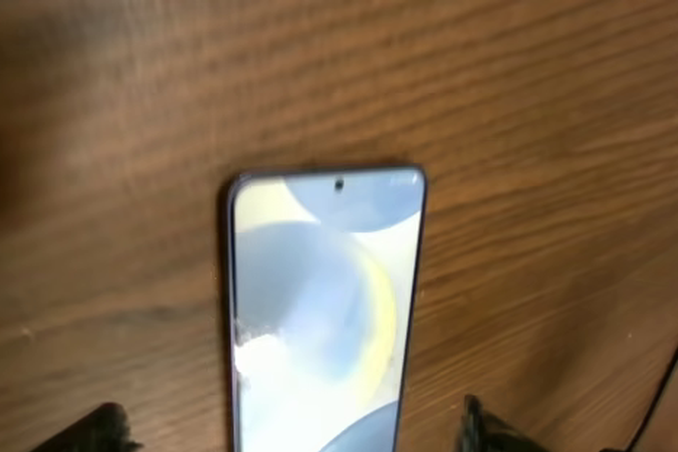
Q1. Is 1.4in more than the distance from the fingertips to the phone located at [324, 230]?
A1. No.

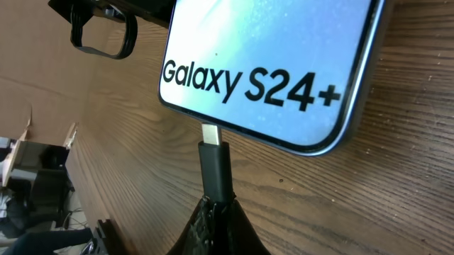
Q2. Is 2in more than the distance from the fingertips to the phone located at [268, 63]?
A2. No.

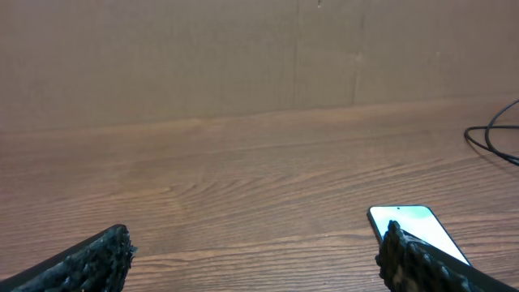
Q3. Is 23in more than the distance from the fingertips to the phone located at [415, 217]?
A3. Yes.

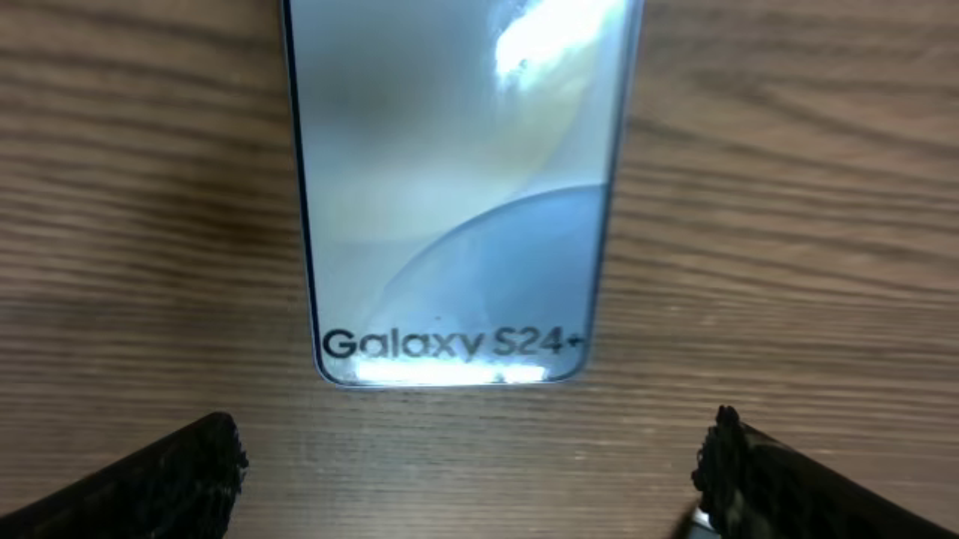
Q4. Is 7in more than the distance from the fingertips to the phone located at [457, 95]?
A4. Yes.

